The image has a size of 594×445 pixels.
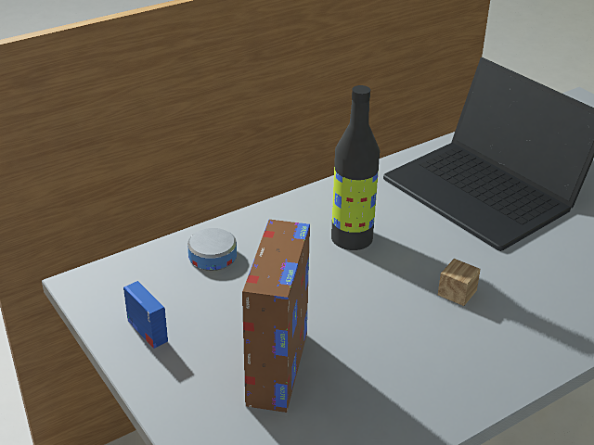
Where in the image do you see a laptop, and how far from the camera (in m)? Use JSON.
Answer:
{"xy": [506, 158], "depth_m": 1.789}

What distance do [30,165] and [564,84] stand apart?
286.7cm

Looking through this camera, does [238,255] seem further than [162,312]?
Yes

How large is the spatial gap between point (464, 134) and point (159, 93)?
642mm

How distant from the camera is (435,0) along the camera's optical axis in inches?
86.06

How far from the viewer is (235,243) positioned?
5.099 feet

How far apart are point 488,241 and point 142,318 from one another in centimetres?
63.8

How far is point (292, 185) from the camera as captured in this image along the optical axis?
222.9cm

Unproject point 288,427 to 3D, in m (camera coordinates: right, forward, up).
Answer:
(-0.012, 1.262, -0.290)

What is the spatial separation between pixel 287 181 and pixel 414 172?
19.59 inches

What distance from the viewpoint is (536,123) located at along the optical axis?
1730mm

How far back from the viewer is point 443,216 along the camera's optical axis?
168.2cm

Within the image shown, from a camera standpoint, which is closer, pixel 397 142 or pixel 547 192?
pixel 547 192

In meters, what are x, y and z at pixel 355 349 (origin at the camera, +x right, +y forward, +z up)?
(0.092, 1.392, -0.197)

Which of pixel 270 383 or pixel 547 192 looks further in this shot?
pixel 547 192

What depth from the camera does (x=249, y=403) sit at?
1287 millimetres

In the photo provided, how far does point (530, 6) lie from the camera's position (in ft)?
15.56

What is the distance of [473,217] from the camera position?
1.66m
